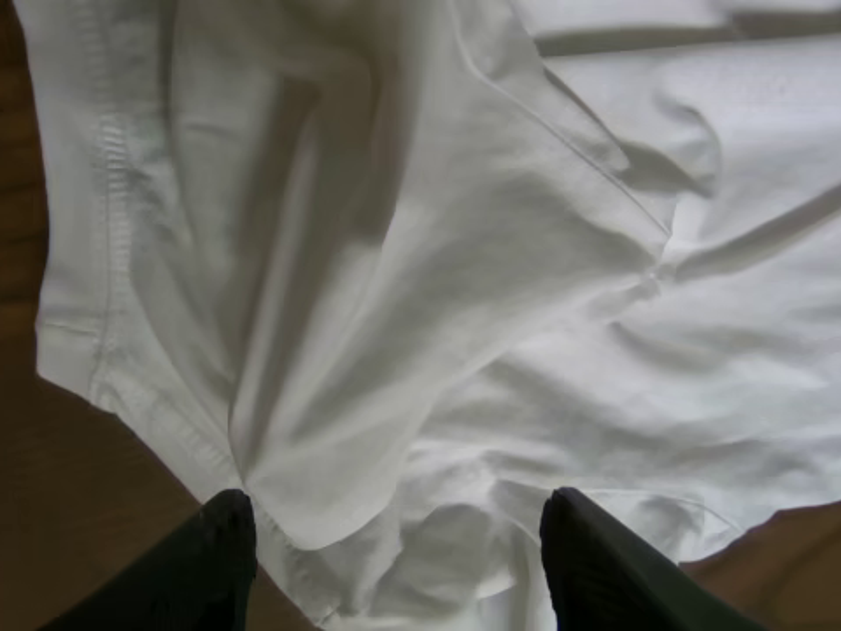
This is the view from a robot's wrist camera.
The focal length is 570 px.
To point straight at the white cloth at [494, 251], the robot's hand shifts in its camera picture up.
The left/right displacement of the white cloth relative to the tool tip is one inch to the right.
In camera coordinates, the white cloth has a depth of seven inches.
